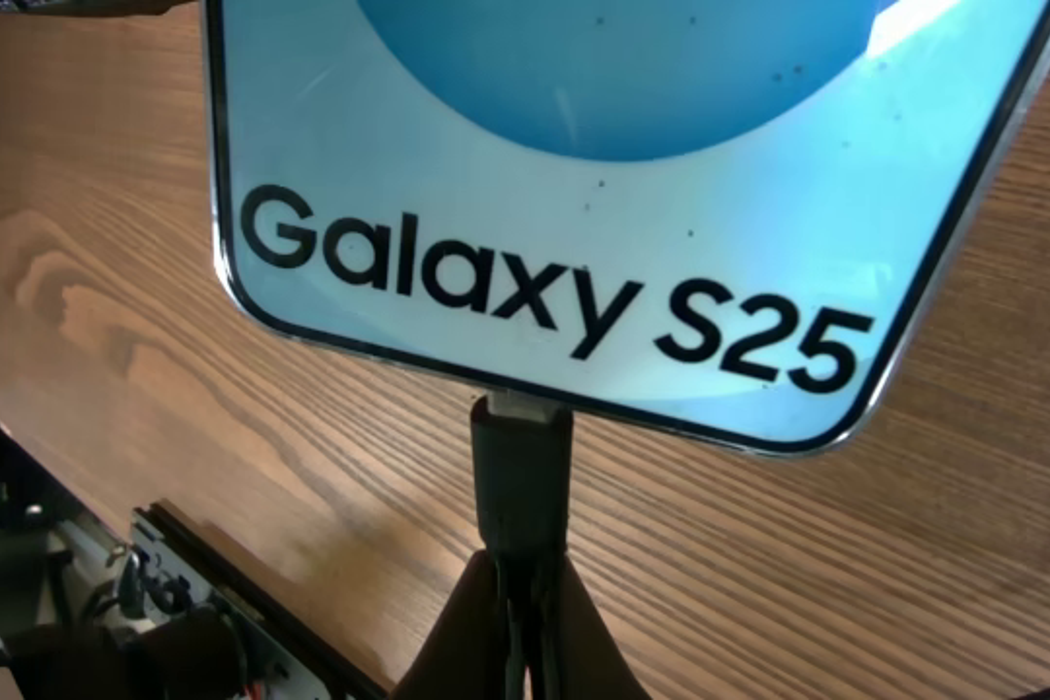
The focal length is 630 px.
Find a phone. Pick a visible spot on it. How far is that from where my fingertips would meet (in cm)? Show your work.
Where the fingertips would meet: pixel (521, 580), depth ≈ 9.5 cm
Phone: pixel (609, 205), depth ≈ 5.7 cm
Forward = object depth − fingertip depth = 5.7 − 9.5 = -3.8 cm
Right of the fingertips ≈ 0.8 cm
Down from the fingertips ≈ -4.8 cm
Straight-line distance = √(forward² + right² + down²) = √((-3.8)² + 0.8² + (-4.8)²) = 6.2 cm
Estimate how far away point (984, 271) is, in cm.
22.5
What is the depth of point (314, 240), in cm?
6.4
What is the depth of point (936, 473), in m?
0.23
